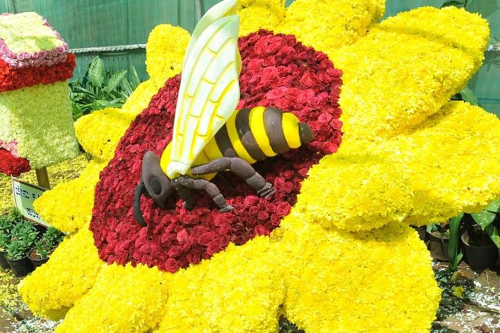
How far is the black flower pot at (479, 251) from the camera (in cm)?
369.5
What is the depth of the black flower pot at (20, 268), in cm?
446.1
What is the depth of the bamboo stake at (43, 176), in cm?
446.9
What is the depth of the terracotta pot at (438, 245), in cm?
397.3
